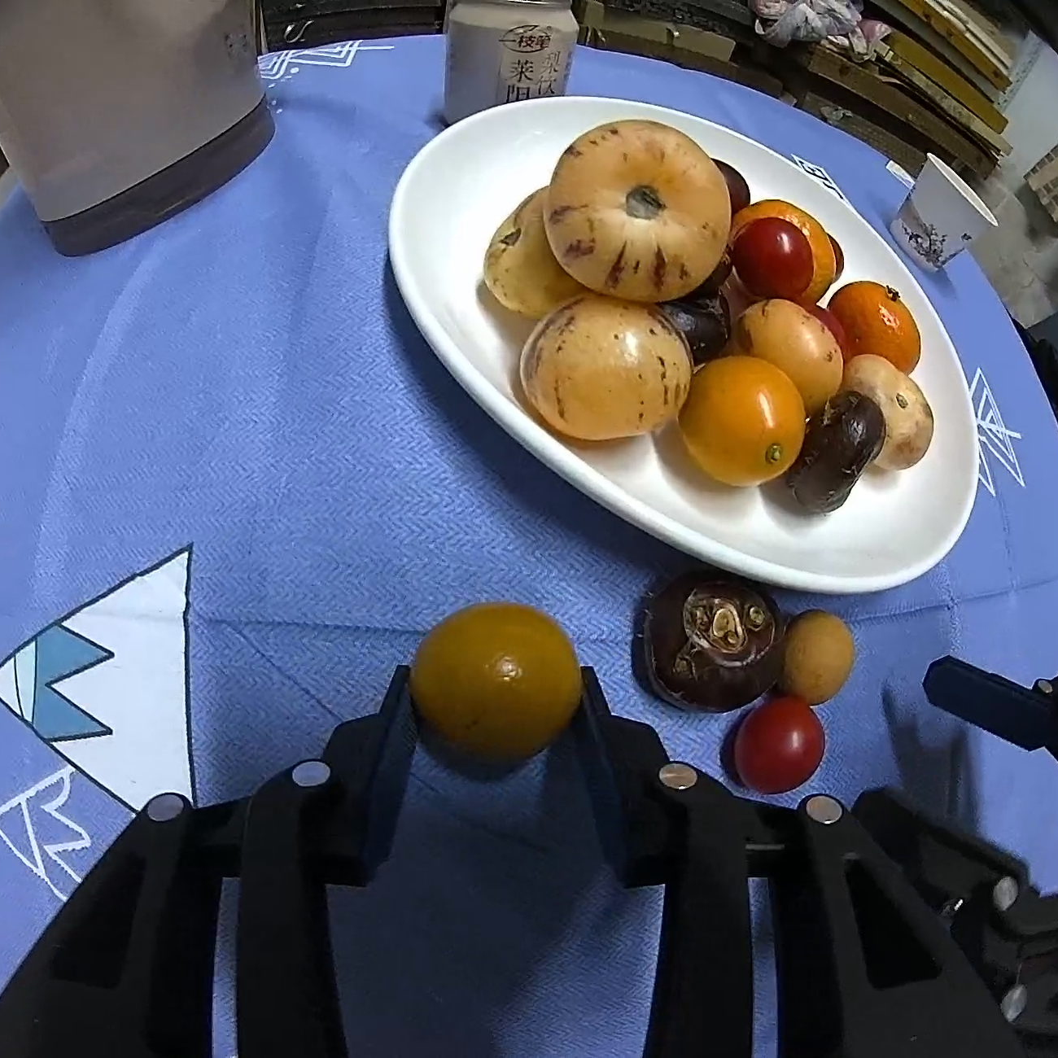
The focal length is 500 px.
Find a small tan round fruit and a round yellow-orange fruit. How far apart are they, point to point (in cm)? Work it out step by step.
Small tan round fruit: at (816, 656), depth: about 11.5 cm
Round yellow-orange fruit: at (495, 680), depth: about 9.6 cm
Offset in the image plane: about 8.8 cm
Depth offset = 11.5 - 9.6 = 1.9 cm
Distance = sqrt(offset in the image plane^2 + depth offset^2) = sqrt(8.8^2 + 1.9^2) = 9.0 cm
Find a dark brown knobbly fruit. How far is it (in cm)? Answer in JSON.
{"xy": [714, 644], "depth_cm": 11.5}
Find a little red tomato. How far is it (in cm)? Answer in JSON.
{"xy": [780, 743], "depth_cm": 10.9}
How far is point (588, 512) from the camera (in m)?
0.143
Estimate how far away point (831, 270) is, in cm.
13.8
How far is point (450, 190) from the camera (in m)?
0.149
